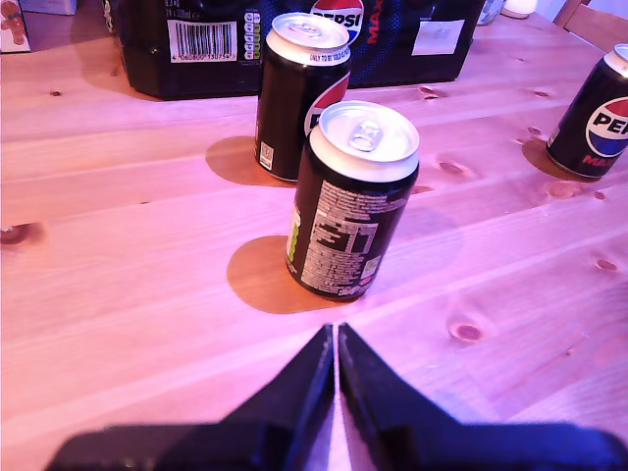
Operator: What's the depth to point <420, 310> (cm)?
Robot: About 28.1 cm.
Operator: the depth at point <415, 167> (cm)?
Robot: About 20.7 cm.
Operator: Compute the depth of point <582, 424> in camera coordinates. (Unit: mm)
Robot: It's 246 mm away.
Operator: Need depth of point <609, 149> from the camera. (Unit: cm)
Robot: About 37.7 cm.
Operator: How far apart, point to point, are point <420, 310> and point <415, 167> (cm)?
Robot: Best guess: 10.9 cm.
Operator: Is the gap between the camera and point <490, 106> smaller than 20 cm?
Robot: no
